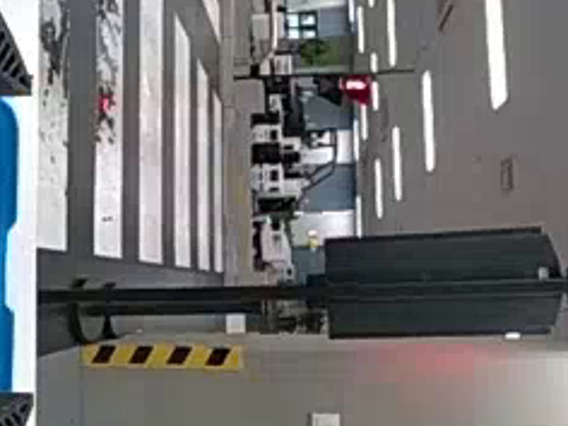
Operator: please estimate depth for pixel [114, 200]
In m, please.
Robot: about 2.959 m
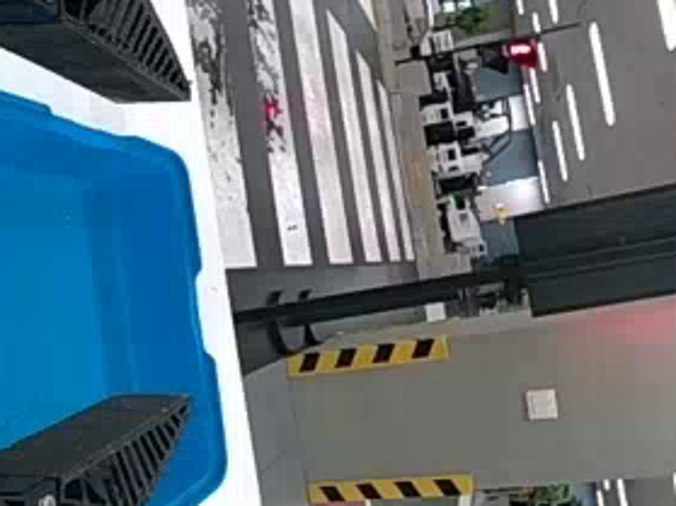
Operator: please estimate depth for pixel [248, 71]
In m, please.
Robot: about 2.764 m
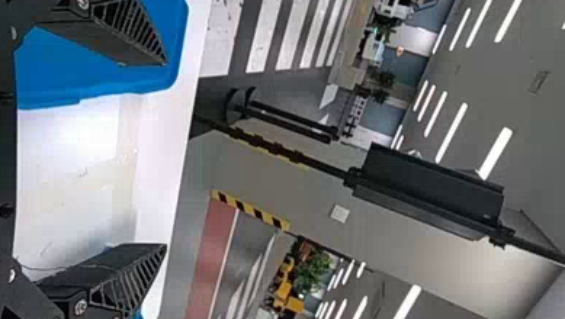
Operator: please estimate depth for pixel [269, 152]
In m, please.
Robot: about 2.650 m
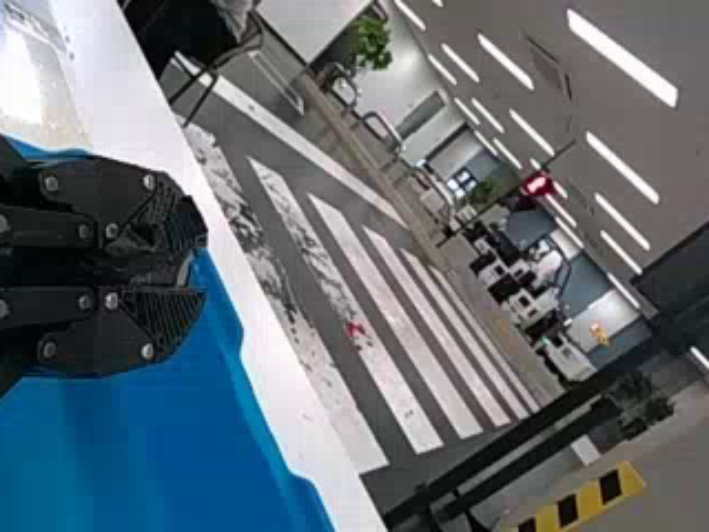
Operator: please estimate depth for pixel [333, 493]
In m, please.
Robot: about 0.369 m
